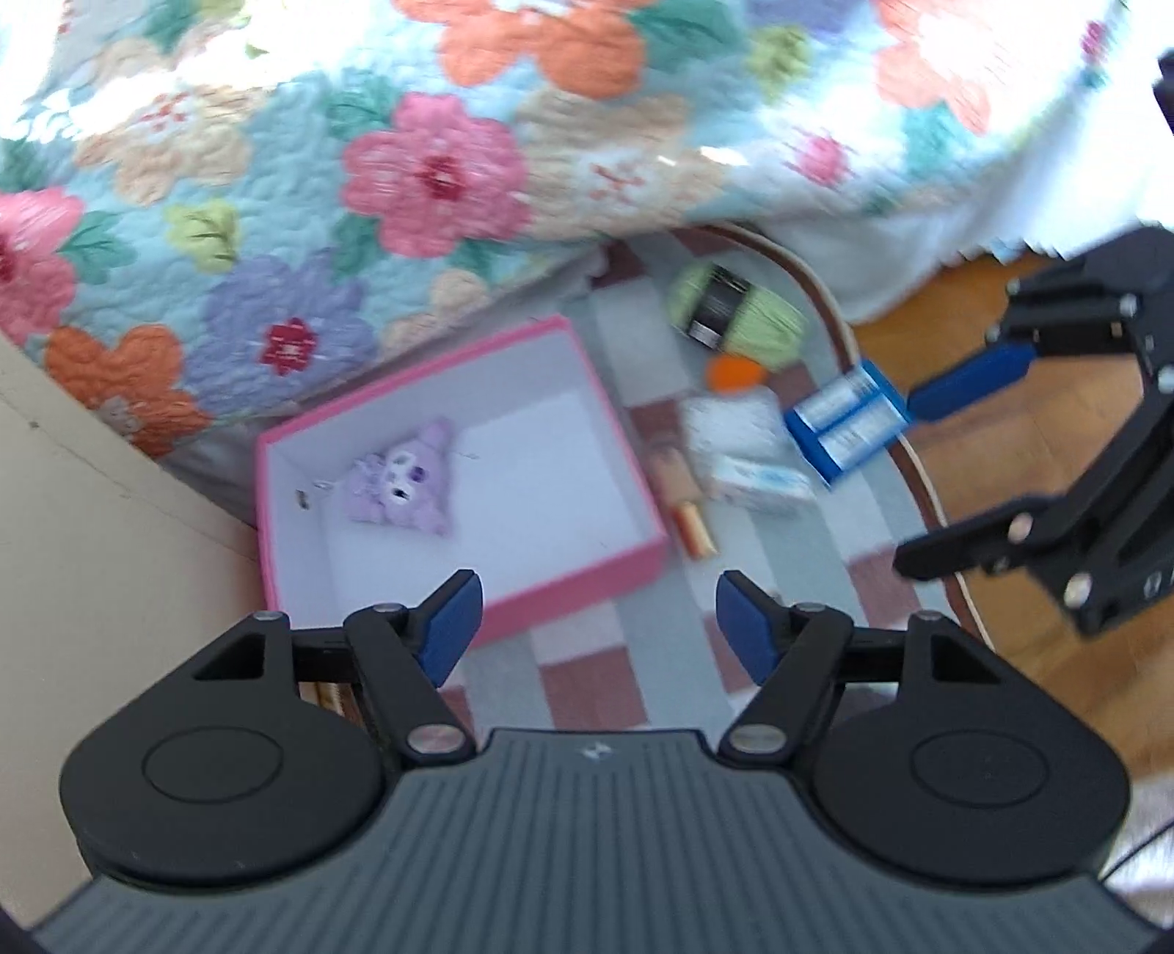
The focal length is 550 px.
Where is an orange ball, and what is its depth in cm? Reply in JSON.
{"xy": [734, 370], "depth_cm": 46.3}
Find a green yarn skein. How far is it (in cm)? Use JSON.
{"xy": [734, 312], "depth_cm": 44.7}
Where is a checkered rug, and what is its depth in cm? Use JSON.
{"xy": [588, 682], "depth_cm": 38.8}
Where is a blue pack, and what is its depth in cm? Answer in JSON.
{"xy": [848, 421], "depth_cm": 45.3}
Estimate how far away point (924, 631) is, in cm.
7.5
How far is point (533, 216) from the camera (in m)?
0.378
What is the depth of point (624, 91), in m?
0.285
